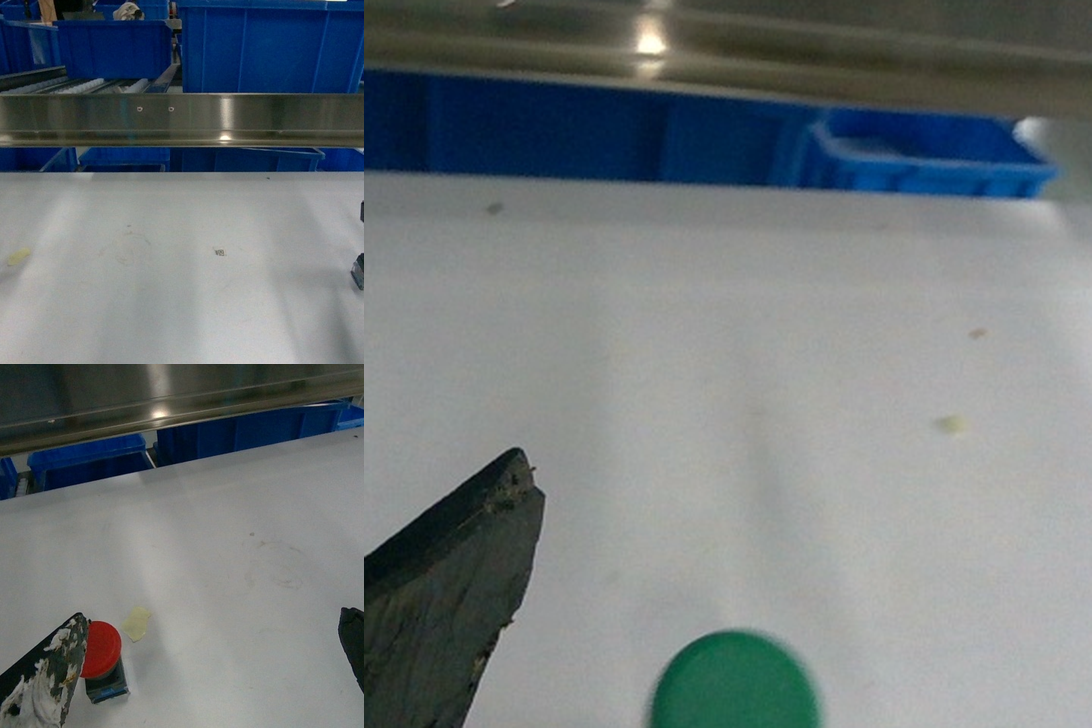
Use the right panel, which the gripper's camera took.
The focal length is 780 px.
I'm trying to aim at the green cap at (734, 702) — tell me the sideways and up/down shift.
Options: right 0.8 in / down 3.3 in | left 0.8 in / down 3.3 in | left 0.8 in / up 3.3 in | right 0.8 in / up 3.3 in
left 0.8 in / down 3.3 in
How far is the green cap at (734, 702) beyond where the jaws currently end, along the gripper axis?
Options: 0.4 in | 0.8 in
0.8 in
